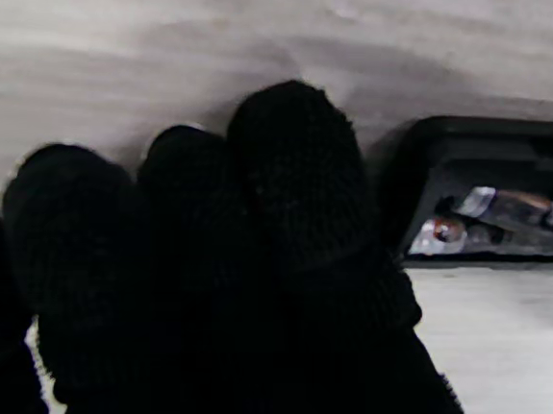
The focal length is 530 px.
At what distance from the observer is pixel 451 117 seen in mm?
88

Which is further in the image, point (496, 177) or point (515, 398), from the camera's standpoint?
point (515, 398)

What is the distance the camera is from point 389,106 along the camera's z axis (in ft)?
0.280

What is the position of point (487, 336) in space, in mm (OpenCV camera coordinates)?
(68, 42, 169)

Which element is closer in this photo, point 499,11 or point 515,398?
point 499,11

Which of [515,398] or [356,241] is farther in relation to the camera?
[515,398]

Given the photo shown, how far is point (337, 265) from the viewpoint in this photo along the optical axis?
81 mm

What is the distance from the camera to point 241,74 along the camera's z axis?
7.9 centimetres

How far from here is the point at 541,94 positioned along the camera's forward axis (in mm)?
85

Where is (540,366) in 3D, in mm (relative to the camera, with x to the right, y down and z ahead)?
(100, 60, 198)

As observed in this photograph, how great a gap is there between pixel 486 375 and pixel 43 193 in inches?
7.22

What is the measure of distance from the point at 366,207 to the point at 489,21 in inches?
1.28

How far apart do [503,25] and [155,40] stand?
0.163ft

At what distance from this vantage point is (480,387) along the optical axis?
0.213 meters

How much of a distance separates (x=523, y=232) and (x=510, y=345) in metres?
0.098

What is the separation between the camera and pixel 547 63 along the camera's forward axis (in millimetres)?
79

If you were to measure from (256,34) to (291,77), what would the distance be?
0.010 metres

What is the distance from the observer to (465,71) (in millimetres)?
80

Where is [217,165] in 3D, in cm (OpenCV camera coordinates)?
(-0.9, -0.7, 8.6)

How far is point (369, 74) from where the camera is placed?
7.9 centimetres
